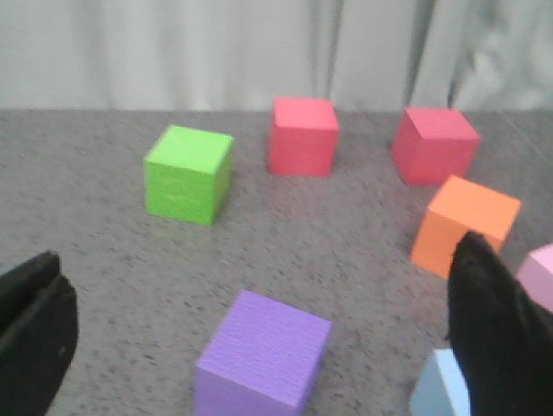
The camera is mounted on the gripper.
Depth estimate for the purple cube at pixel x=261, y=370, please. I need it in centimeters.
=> 29.5
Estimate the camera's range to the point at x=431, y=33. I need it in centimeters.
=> 60.7
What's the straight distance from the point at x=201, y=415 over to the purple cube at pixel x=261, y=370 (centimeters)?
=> 5.8
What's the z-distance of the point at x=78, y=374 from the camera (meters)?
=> 0.351
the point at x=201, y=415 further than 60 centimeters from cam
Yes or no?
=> no
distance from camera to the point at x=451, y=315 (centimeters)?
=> 10.5
